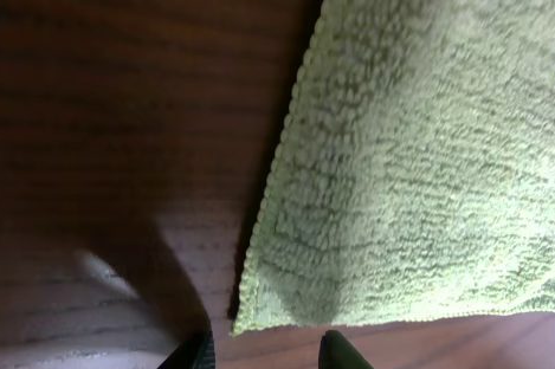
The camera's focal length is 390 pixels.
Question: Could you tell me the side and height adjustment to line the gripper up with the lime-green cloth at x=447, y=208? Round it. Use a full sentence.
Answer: In the wrist camera view, aligning the jaws with the lime-green cloth takes a move of 5 cm to the right and 3 cm up.

